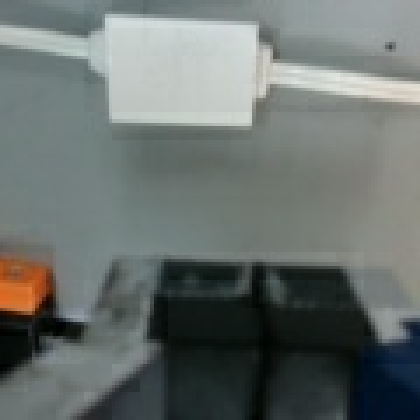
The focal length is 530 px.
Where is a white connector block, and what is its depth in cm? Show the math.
Location: (162, 71)
Opposite edges: (106, 70), (257, 70)
Span in the image = 257 - 106 = 151 px
Actual span: about 4.5 cm
Distance = focal length * actual span / span in the image = 530 * 4.5 / 151 = 15.8 cm
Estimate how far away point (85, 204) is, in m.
0.21
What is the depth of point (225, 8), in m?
0.17
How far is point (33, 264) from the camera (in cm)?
22.5
